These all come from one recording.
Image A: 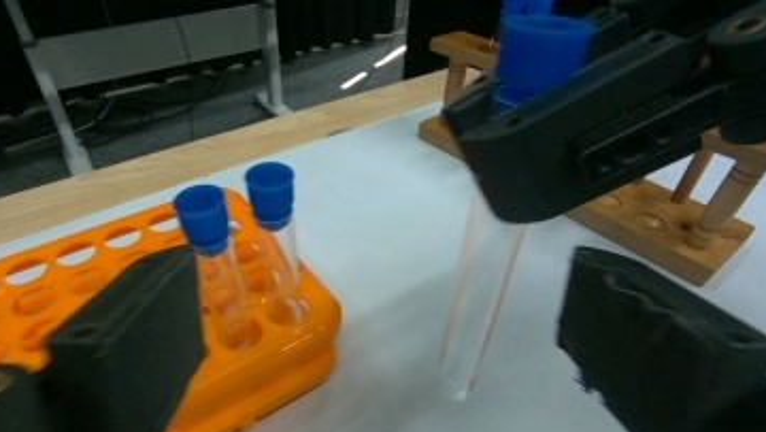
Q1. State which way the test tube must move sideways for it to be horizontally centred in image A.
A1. right

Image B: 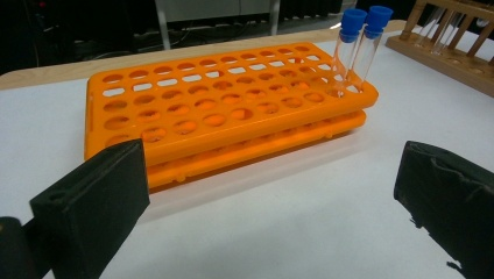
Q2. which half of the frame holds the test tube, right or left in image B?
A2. right

